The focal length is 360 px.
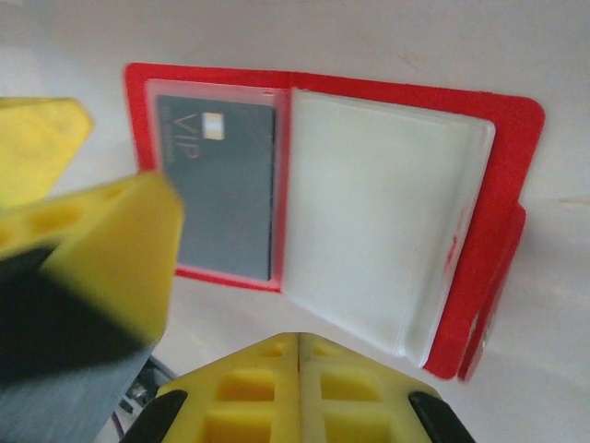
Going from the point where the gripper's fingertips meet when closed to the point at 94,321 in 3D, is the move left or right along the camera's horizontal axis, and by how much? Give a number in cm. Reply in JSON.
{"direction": "left", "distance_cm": 4.2}

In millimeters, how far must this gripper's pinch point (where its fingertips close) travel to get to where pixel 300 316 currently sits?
98

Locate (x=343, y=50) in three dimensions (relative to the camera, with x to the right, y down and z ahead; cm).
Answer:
(1.8, -6.1, 12.9)

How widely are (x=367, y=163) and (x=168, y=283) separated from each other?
0.083 meters

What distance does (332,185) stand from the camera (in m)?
0.149

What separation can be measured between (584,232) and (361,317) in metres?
0.090

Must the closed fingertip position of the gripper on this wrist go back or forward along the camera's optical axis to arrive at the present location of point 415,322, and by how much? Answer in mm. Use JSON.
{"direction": "forward", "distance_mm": 53}

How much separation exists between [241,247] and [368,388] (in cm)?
11.6

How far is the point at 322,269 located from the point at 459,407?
8.1 centimetres

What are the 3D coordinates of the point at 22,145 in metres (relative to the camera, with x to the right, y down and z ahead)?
(-0.118, -0.033, 0.156)

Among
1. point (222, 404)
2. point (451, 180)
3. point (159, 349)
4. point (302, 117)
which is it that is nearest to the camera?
point (222, 404)

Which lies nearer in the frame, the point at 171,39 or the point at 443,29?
the point at 443,29

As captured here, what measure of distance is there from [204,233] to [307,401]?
132 millimetres

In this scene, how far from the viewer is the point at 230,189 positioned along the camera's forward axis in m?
0.166

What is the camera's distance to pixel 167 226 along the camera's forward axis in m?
0.096

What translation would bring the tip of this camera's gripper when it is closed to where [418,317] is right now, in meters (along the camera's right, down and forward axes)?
(0.049, 0.005, 0.051)

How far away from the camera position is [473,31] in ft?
0.339

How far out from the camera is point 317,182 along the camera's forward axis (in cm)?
15.3

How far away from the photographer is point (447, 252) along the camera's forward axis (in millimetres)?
129

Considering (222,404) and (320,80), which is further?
(320,80)

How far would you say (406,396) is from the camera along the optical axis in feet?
0.206

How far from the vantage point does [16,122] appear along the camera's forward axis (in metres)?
0.151

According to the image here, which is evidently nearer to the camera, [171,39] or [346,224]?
[346,224]

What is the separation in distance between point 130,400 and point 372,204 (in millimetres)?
359

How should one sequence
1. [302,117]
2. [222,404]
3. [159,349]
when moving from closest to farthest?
[222,404] → [302,117] → [159,349]

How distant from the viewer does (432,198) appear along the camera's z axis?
126 millimetres

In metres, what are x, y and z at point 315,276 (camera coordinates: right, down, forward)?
(0.011, 0.026, 0.172)
